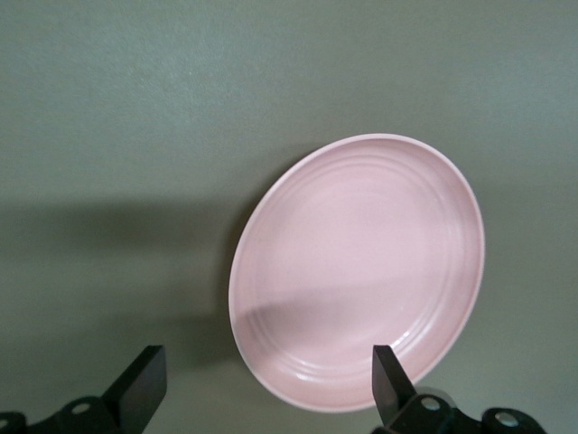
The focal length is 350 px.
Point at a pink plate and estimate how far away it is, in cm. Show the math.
Position in the image: (361, 270)
Opposite edges: (291, 403), (421, 143)
Size in the image = sqrt((421 - 291)^2 + (403 - 143)^2) = 291 px
True size ≈ 19.6 cm
Distance from the camera = focal length * true size / size in the image = 350 * 19.6 / 291 = 23.6 cm
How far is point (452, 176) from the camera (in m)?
0.25
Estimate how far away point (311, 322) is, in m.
0.25
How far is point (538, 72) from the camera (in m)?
0.29
